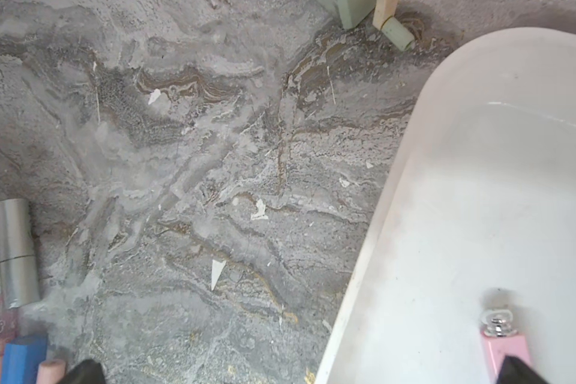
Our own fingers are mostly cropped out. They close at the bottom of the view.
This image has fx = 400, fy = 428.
The axial distance from the jaws to the storage box near (561,197) is 14.0 cm.
To be in line with the storage box near (561,197), the fingertips should slide 14.9 cm to the right.
